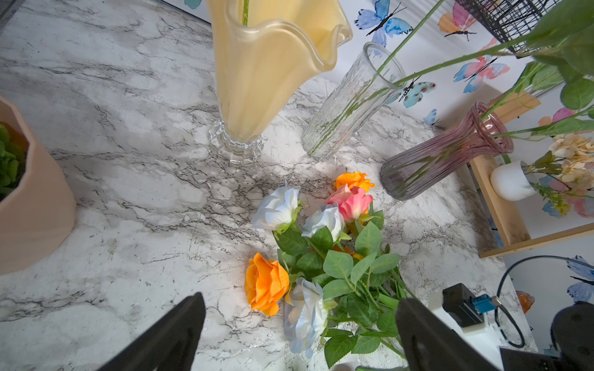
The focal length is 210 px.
1. After mirroring the image left-to-right, which would appear higher, the yellow ruffled vase at pixel (x=273, y=53) or the pale blue-white rose at pixel (x=326, y=217)?
the yellow ruffled vase
2. In the OpenGL convention, where the camera looks down the negative z axis, which object has the more negative z value, the yellow ruffled vase at pixel (x=273, y=53) or the pink rose at pixel (x=353, y=201)?
the pink rose
3. If the robot must leave behind whichever item appears nearer the top of the photo, which of the pale blue-white rose at pixel (x=326, y=217) or the yellow ruffled vase at pixel (x=273, y=53) does it take?
the pale blue-white rose
4. If the arm was aimed at the purple vase at pixel (x=417, y=168) but stopped at the yellow ruffled vase at pixel (x=273, y=53), on which side of its target did it miss, right or left?
left
5. To slide the purple vase at pixel (x=417, y=168) until it touches the yellow ruffled vase at pixel (x=273, y=53), which way, left or right, must the purple vase at pixel (x=417, y=168) be pushed as seen in the image?
left
6. Suppose a cable pulls the yellow ruffled vase at pixel (x=273, y=53) and the pale blue-white rose at pixel (x=326, y=217) toward the lens at the same speed. Does the pale blue-white rose at pixel (x=326, y=217) arrive first?
no
